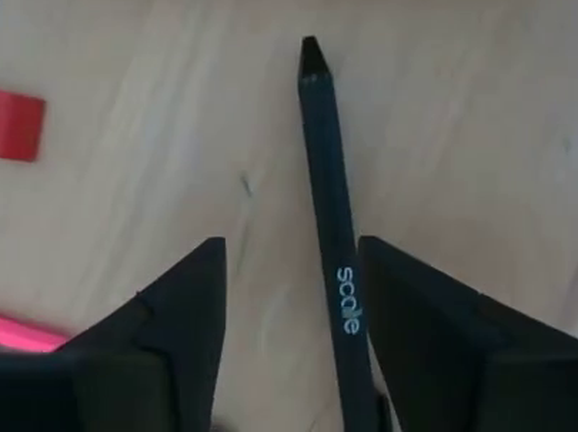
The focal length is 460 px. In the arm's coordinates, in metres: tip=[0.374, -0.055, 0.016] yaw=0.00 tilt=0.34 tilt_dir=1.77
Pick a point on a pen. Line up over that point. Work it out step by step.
Pen: at (333, 224)
Going straight down, the gripper lands at: (293, 243)
Error right in the picture ≈ 0.011 m
Error up in the picture ≈ 0.007 m
Picture right, in the arm's axes = (cos(yaw), sin(yaw)) = (cos(0.00), sin(0.00)) = (1.000, 0.000)
Picture up, in the arm's axes = (-sin(yaw), cos(yaw)) = (0.000, 1.000)
Move = error right × picture right + error up × picture up = 0.011 × (1.000, 0.000) + 0.007 × (0.000, 1.000) = (0.011, 0.007) m
New position = tip + move = (0.374, -0.055) + (0.011, 0.007) = (0.385, -0.048) m
Length of the move = √(0.011² + 0.007²) = 0.013 m
Lined up before moving (within 0.02 m)? 0.013 < 0.02, so yes
